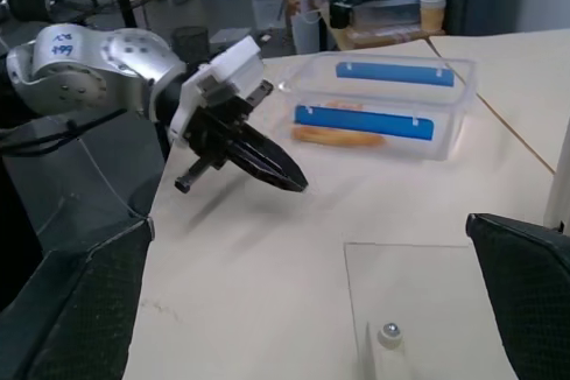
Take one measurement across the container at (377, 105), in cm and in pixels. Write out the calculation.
Physical span ≈ 17.1 cm
Edges: (292, 100), (466, 111)
Apparent span = √((466 − 292)² + (111 − 100)²) = 174 px
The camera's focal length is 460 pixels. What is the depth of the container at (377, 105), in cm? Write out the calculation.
Distance from the camera = focal length × physical span ÷ apparent span = 460 × 17.1 ÷ 174 = 45.2 cm
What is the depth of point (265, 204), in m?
0.42
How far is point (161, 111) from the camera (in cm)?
38.6
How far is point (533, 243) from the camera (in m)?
0.08
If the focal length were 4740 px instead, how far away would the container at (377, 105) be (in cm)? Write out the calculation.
Distance from the camera = focal length × physical span ÷ apparent span = 4740 × 17.1 ÷ 174 = 465.8 cm
